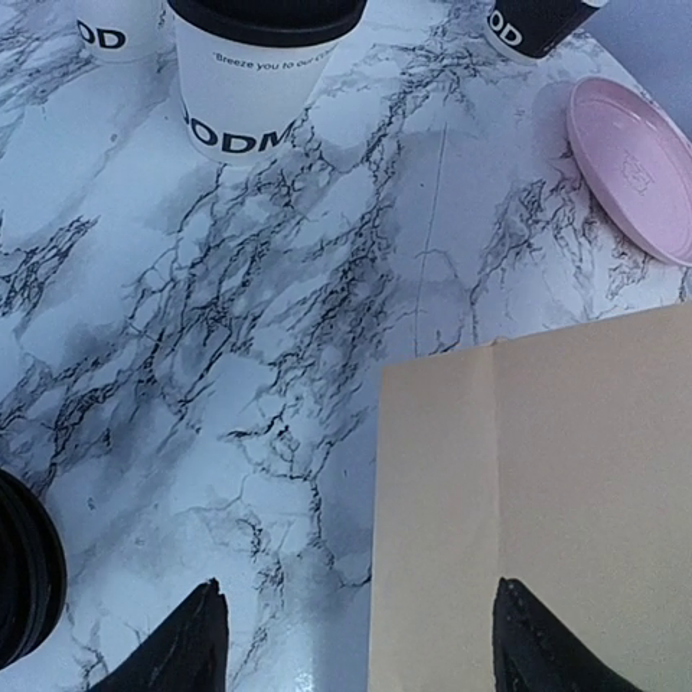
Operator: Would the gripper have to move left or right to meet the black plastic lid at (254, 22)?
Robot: left
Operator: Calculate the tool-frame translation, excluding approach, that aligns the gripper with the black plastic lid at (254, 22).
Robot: left 1.6 inches, up 5.5 inches
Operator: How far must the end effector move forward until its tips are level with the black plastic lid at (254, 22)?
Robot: 5.1 inches
